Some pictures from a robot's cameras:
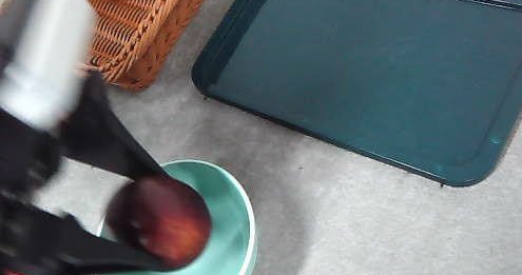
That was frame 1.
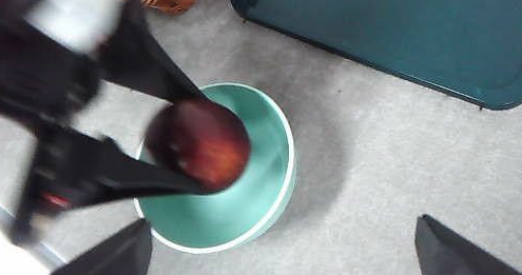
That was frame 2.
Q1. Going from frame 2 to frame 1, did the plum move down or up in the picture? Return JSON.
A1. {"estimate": "down"}

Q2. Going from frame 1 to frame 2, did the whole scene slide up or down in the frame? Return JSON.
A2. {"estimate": "up"}

